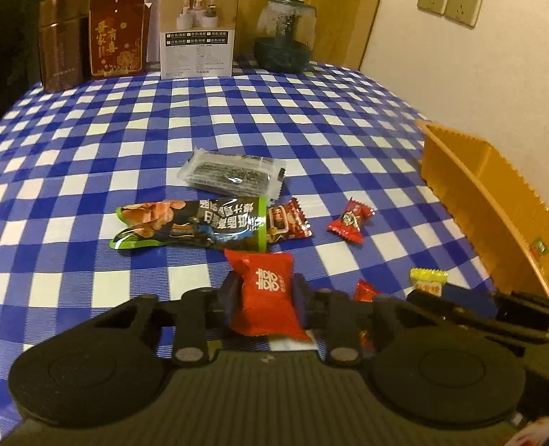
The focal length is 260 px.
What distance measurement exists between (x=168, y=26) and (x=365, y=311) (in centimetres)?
48.0

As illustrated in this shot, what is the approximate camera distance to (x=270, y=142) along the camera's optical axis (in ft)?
0.958

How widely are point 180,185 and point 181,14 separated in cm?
33.1

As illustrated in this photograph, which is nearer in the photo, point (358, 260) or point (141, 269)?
point (141, 269)

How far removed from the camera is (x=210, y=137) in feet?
0.934

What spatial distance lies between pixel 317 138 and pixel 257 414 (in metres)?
0.315

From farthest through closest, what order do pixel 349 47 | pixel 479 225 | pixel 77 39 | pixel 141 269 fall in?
pixel 349 47
pixel 77 39
pixel 479 225
pixel 141 269

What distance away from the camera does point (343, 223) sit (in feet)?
0.689

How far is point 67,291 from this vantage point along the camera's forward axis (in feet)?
0.442

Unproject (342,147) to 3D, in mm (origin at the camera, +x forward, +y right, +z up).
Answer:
(313, 85, 93)

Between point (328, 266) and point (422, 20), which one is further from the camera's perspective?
point (422, 20)

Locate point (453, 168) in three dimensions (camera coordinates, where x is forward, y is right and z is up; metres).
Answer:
(0.234, 0.193, 0.057)

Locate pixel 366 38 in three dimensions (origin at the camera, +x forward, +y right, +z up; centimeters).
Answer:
(57.7, 26.2, 51.0)

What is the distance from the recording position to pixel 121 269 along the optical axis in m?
0.158

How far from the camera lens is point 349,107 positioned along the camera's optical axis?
417 mm

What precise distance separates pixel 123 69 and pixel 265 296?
0.490 m

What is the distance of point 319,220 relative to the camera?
0.727 ft

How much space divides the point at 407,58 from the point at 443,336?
665 millimetres

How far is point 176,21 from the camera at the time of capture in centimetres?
32.4

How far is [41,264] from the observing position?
13.9 cm

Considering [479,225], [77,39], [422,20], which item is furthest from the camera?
[422,20]

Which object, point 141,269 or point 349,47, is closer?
point 141,269

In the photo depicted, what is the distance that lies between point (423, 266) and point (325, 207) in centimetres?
10.4
